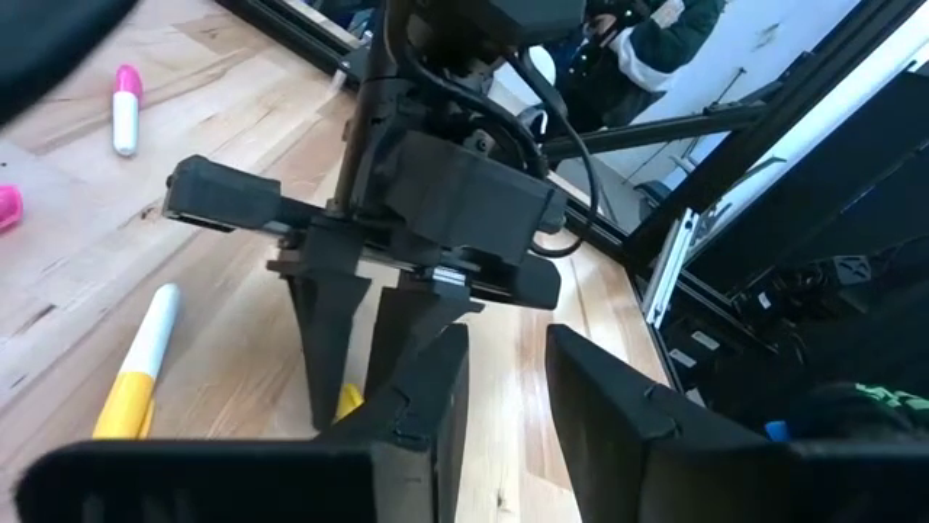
to reach the white-bodied marker near [127, 89] do the jaws go right? (yes/no)
No
Give me the side offset to the yellow-capped marker near [124, 422], measured from the fingertips. I need it in inches.
Left by 5.0 in
Teleop question: on the wrist feed, do I drive up or down to aim at the yellow-capped marker near [124, 422]?
Down
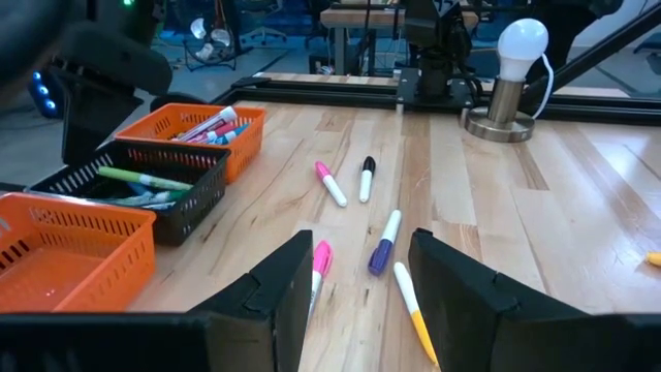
to reach the blue-capped marker near [377, 264] do the jaws go right? (yes/no)
Yes
Give me the side offset to the pink marker near [324, 175], measured from the fingertips. I need it in inches.
Left by 0.8 in
Teleop question: on the wrist feed, do I drive up or down to aim at the blue-capped marker near [377, 264]?
Down
